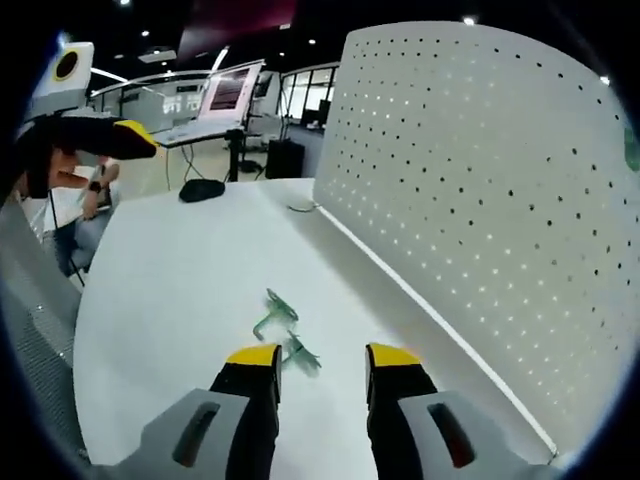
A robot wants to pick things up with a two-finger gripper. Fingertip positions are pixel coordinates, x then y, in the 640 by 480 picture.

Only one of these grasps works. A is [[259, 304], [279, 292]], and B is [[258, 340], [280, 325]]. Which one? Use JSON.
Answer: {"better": "A", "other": "misses"}

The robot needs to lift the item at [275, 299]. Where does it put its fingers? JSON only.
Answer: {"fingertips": [[272, 315], [289, 302]]}

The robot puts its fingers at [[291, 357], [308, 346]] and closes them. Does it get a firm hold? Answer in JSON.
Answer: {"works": true}

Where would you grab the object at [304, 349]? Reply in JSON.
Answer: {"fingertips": [[288, 360], [313, 343]]}

